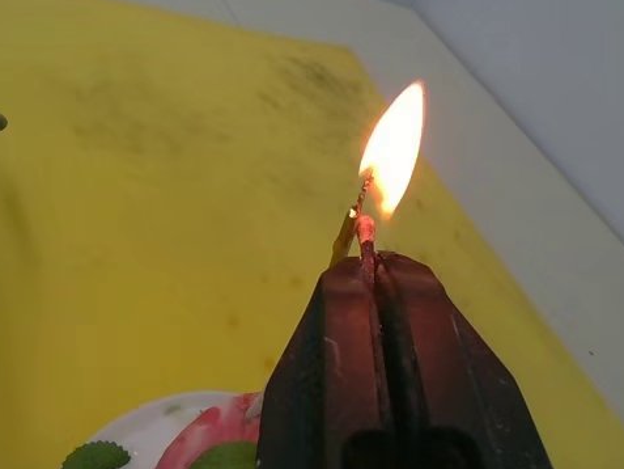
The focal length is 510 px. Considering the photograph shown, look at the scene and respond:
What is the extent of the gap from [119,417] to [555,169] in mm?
603

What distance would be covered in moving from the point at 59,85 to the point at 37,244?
0.120 meters

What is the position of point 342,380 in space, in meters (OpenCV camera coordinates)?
(0.004, 0.018, 0.062)

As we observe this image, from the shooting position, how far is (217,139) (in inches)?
13.04

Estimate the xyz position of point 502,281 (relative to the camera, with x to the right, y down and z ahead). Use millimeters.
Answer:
(142, 34, 374)

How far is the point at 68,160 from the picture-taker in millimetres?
262

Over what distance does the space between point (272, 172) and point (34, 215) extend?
147mm

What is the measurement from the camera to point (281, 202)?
31.8 cm

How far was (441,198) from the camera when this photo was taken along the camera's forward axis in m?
0.412

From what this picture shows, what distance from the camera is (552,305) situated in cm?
41.0

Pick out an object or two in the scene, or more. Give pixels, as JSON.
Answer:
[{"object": "candle", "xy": [344, 233]}]

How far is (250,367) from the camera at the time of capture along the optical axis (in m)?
0.230

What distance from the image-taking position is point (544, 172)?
1.981 feet

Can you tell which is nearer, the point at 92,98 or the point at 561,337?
the point at 92,98

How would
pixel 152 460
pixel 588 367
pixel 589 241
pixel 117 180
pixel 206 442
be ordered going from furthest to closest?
pixel 589 241, pixel 588 367, pixel 117 180, pixel 152 460, pixel 206 442

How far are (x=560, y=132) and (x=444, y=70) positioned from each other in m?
0.174

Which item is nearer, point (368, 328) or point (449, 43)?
point (368, 328)

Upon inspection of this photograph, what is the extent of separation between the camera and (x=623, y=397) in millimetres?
370
